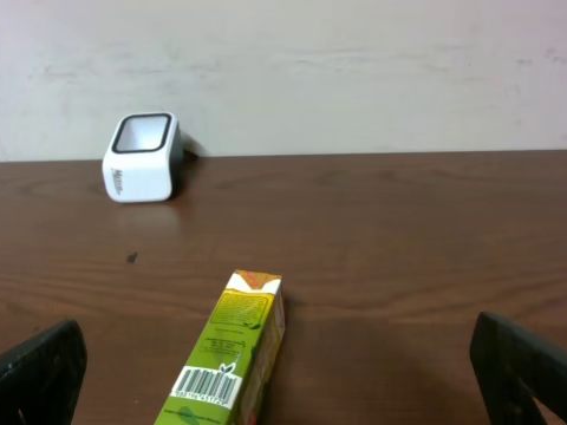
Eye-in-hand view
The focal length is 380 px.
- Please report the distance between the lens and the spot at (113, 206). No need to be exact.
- 50 cm.
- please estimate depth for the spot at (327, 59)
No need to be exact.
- 54 cm.
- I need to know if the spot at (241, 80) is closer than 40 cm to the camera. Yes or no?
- No.
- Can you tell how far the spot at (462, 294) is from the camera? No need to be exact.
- 33 cm.
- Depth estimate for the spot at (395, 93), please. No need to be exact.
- 56 cm.
